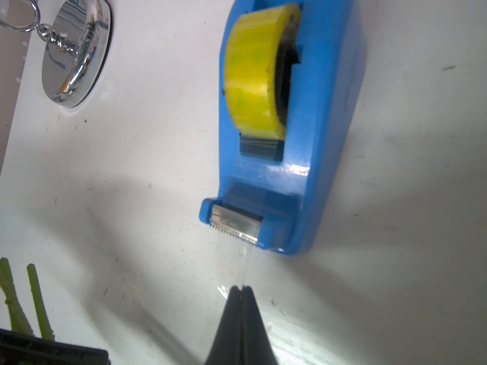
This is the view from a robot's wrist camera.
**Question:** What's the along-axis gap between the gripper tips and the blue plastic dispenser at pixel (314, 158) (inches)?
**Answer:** Roughly 0.6 inches.

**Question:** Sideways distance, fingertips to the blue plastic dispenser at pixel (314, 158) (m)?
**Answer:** Right 0.028 metres.

